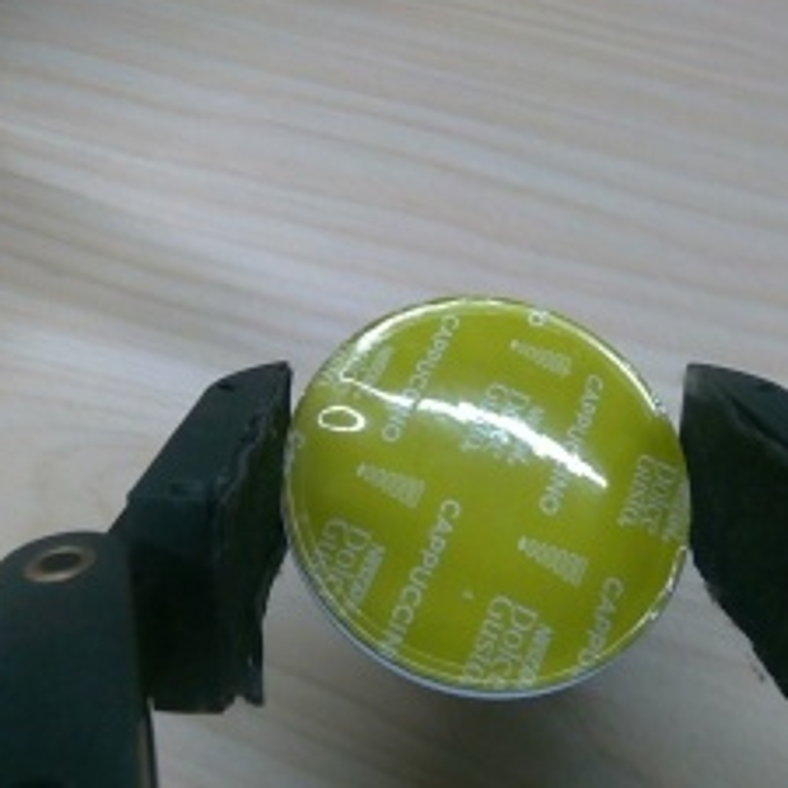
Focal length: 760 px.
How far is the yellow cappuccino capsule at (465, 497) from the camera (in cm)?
8.3
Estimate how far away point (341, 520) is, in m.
0.080
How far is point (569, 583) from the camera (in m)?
0.079
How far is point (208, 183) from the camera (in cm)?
18.8
